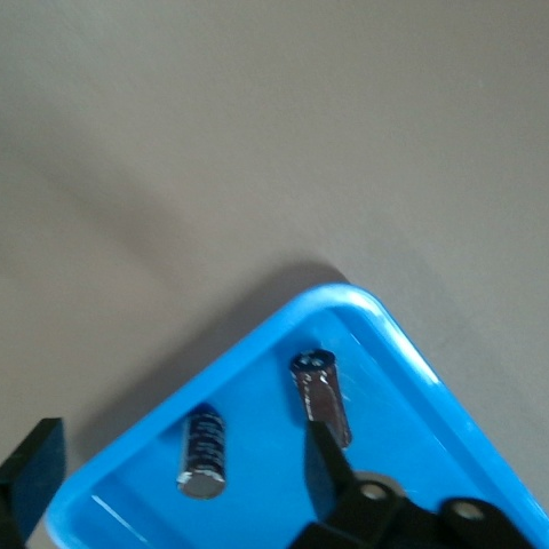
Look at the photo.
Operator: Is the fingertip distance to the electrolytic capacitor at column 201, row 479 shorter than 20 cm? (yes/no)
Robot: Yes.
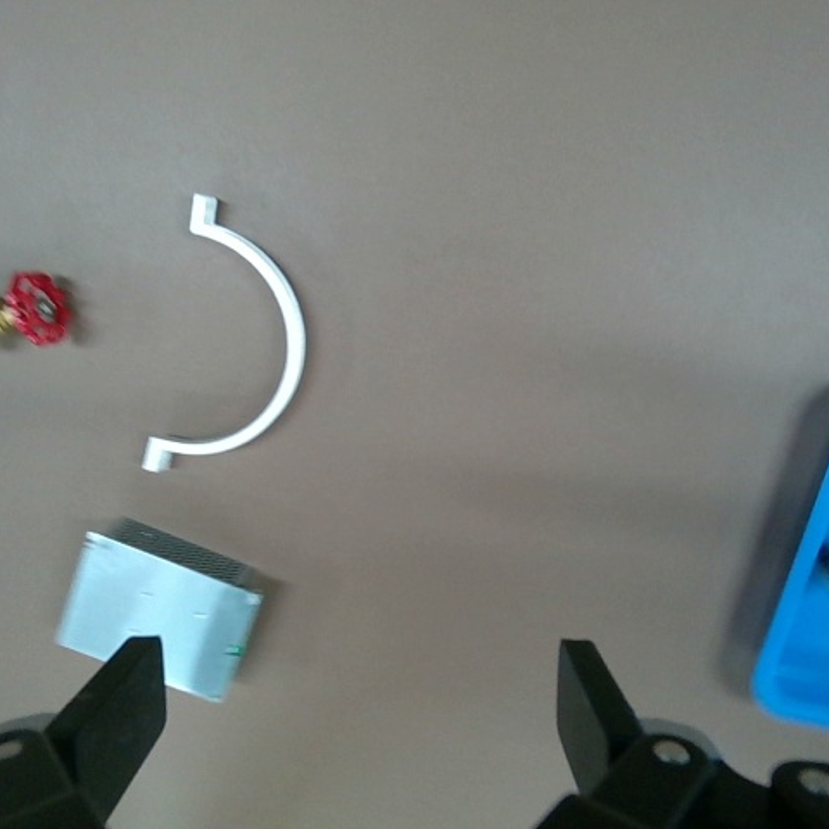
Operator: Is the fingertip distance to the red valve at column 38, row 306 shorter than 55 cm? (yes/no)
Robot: Yes.
